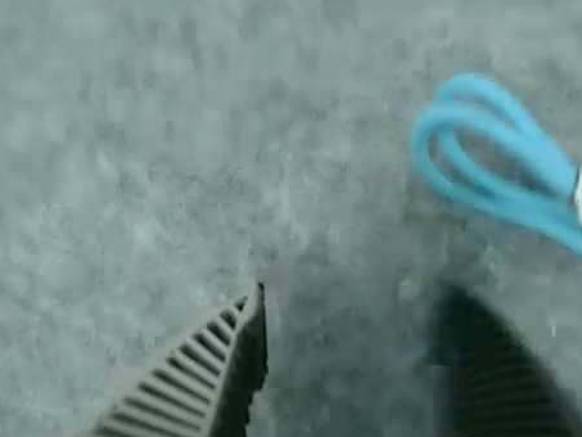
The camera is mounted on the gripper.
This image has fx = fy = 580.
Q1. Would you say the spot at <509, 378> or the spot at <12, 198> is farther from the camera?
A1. For the spot at <509, 378> versus the spot at <12, 198>, the deeper object is the spot at <12, 198>.

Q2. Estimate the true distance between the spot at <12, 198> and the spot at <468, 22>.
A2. From the spot at <12, 198> to the spot at <468, 22> it is 16 cm.

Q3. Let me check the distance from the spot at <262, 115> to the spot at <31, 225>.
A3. The straight-line distance between the spot at <262, 115> and the spot at <31, 225> is 8 cm.

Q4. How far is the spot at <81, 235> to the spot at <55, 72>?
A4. The spot at <81, 235> and the spot at <55, 72> are 6 cm apart.

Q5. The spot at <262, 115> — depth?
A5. From the lens, the spot at <262, 115> is about 19 cm away.

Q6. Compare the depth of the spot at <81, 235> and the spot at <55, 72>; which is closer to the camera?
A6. The spot at <81, 235> and the spot at <55, 72> differ in depth, and the closer of them is the spot at <81, 235>.

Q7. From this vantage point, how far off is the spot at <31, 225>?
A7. From the viewpoint of this photo, the spot at <31, 225> is 18 cm away.

